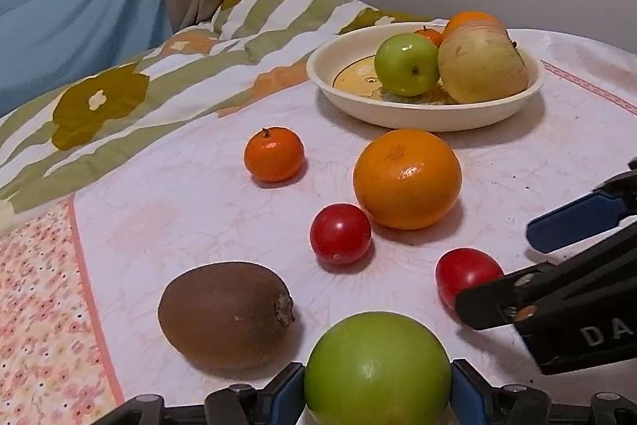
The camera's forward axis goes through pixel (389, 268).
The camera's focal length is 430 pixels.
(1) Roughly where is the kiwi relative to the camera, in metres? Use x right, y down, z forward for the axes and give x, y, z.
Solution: (-0.061, 0.016, 0.164)
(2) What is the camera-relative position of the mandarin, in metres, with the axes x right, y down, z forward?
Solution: (-0.064, -0.076, 0.253)
